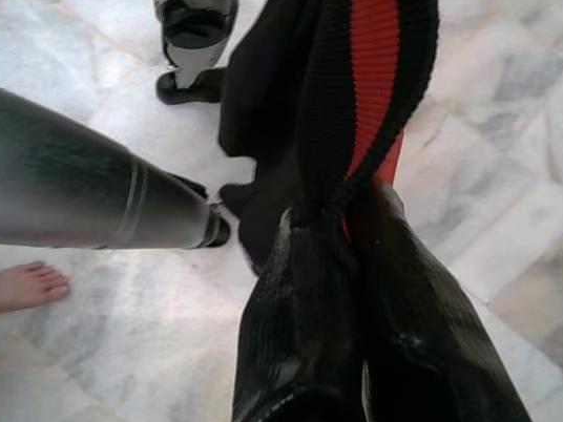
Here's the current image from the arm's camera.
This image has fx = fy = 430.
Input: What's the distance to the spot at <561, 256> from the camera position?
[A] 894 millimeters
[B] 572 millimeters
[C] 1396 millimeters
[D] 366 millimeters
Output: [A] 894 millimeters
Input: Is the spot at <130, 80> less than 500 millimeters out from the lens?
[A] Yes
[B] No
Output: [B] No
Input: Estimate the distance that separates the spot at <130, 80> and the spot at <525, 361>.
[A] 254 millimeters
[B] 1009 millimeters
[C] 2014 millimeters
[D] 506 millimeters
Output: [B] 1009 millimeters
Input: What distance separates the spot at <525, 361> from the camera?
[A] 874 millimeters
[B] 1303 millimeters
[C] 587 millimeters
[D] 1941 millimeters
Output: [A] 874 millimeters
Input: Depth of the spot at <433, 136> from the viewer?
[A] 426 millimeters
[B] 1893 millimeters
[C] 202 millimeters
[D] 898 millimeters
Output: [D] 898 millimeters
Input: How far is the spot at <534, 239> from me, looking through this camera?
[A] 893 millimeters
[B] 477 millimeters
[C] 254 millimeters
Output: [A] 893 millimeters
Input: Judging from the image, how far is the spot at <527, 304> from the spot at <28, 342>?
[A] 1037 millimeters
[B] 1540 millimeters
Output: [A] 1037 millimeters
